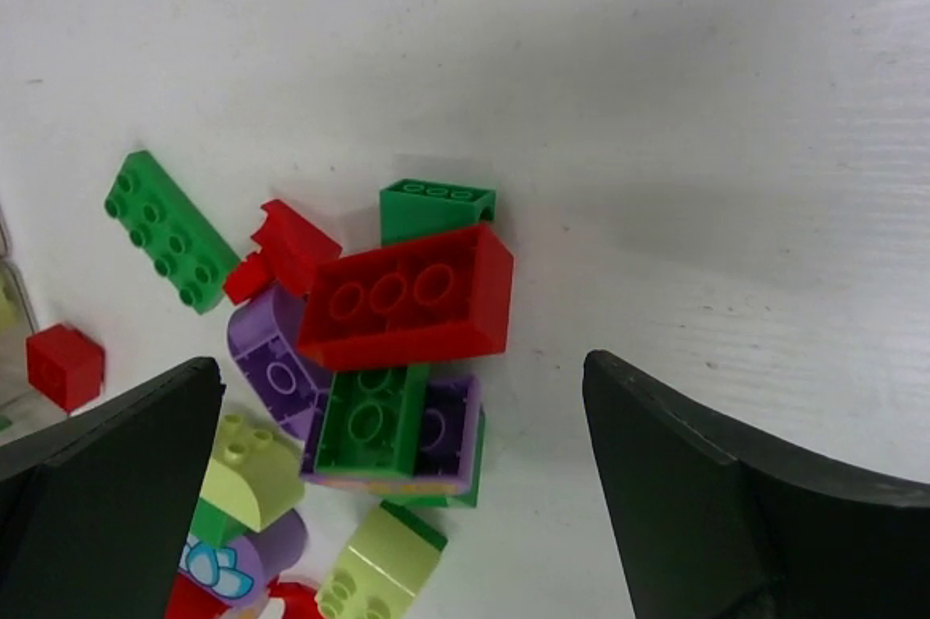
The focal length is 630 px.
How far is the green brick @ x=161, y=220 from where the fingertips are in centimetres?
14.5
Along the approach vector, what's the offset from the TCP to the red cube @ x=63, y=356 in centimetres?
9.0
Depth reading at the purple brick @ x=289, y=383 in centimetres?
23.6
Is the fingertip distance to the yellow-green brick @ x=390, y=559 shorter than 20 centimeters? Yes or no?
Yes.
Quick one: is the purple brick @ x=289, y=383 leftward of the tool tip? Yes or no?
Yes.
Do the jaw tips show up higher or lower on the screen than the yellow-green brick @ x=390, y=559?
Higher.
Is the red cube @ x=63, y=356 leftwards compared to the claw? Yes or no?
Yes.
